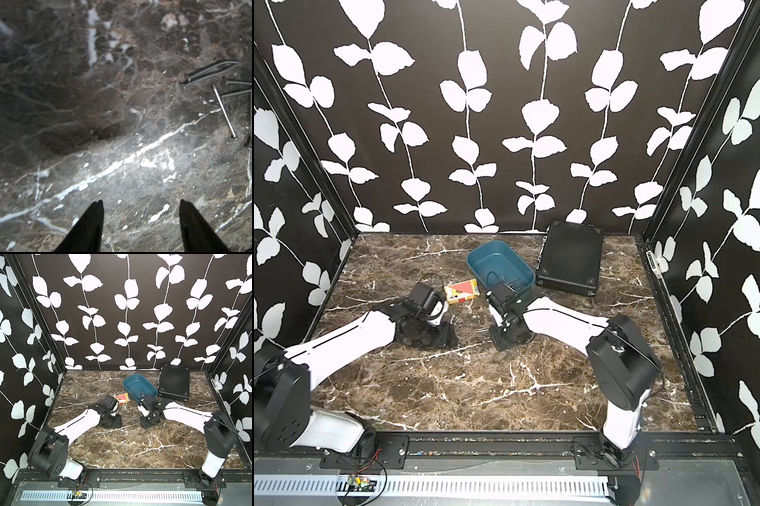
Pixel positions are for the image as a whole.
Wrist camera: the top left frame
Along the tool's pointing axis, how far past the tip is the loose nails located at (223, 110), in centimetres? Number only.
10
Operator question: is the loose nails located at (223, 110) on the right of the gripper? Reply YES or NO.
YES
